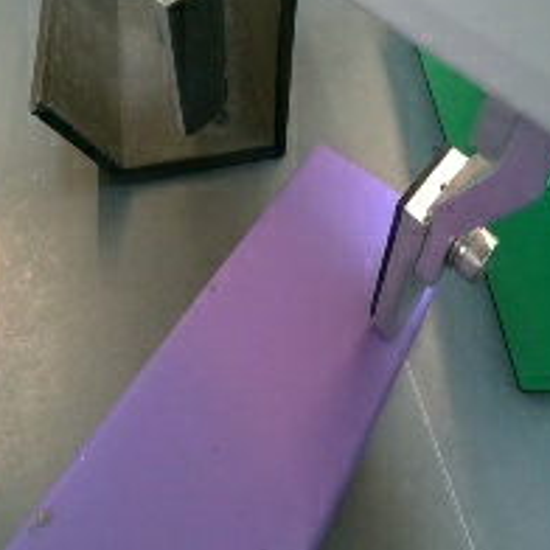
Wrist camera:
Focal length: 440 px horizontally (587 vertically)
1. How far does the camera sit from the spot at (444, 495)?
around 14.4 cm
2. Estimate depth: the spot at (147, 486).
around 10.5 cm
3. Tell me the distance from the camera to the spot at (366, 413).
around 11.8 cm
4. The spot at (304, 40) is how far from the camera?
around 26.4 cm
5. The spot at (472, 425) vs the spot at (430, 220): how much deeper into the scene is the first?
around 4.4 cm
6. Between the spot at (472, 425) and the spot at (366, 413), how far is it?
around 6.1 cm
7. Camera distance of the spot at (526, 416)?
around 15.9 cm
